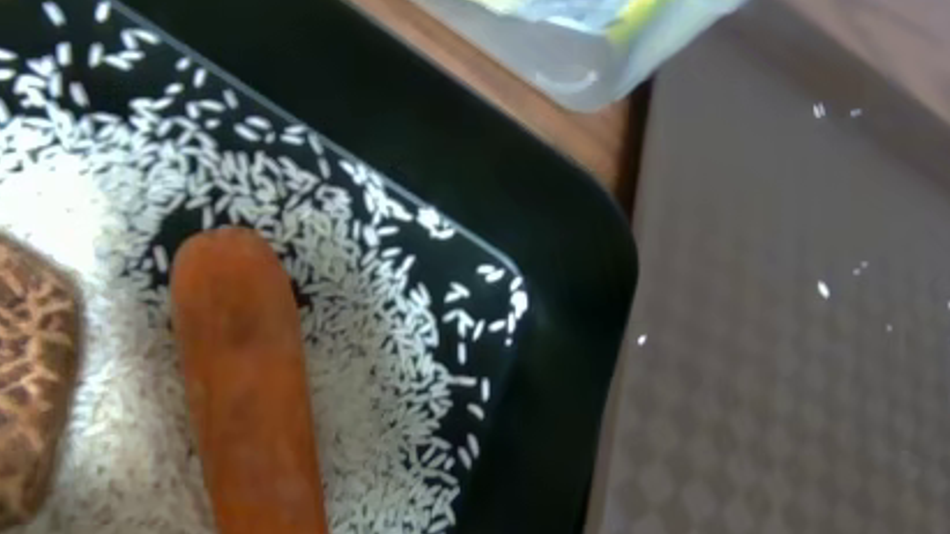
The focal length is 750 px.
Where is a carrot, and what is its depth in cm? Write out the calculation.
Location: (234, 315)
Opposite edges: (213, 510), (323, 490)
Size in the image = sqrt((323 - 213)^2 + (510 - 490)^2) = 112 px
Physical size ≈ 2.4 cm
Distance from the camera = focal length * physical size / size in the image = 750 * 2.4 / 112 = 16.1 cm
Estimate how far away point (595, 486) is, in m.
0.230
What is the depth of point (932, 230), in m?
0.372
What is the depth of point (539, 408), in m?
0.222
